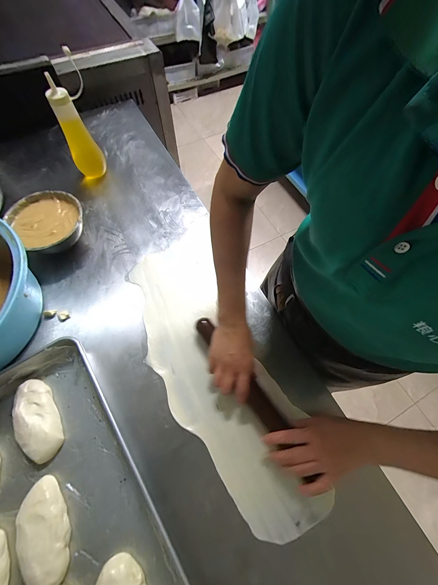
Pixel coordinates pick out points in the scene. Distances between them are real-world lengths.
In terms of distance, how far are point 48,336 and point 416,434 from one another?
0.657 m

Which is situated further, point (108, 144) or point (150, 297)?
point (108, 144)

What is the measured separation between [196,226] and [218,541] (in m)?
0.615

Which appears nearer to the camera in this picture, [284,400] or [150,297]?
[284,400]

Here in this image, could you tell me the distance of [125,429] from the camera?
0.411 metres

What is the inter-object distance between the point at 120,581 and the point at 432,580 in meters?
0.493

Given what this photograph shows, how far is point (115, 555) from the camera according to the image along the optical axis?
0.354m

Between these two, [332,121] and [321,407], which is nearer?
[332,121]

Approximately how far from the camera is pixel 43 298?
0.537 metres

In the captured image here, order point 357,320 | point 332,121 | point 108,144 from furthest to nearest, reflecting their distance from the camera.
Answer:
point 108,144, point 357,320, point 332,121

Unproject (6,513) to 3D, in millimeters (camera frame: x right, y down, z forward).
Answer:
(-336, 349, 377)

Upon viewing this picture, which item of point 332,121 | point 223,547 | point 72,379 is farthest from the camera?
point 72,379

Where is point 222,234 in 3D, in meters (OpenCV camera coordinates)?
(0.006, -0.092, 0.380)

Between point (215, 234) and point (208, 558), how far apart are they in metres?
0.492

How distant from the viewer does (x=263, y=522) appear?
14.70 inches

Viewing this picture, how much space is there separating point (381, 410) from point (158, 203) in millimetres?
1472

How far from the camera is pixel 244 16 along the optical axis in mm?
1884

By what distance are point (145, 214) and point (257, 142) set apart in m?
0.443

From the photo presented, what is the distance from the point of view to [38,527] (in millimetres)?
346

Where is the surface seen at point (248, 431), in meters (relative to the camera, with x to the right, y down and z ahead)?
(0.054, 0.250, 0.428)

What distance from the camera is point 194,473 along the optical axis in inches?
16.01

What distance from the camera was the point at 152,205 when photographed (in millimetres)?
647

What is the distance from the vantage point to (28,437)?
0.395 m
